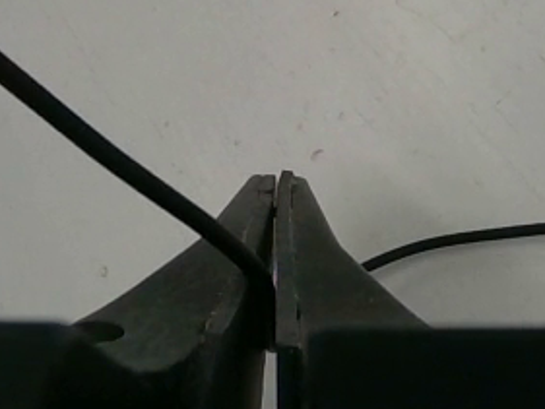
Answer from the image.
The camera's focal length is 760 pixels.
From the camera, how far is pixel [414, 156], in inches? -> It's about 7.3 in away.
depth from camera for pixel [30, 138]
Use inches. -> 9.4 in, roughly.
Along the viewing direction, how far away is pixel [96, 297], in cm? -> Close to 21.1 cm.
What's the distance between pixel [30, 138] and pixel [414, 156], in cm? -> Roughly 12.3 cm in a straight line.
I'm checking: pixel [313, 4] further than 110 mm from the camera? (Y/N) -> Y
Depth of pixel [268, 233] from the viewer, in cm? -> Its depth is about 11.5 cm.
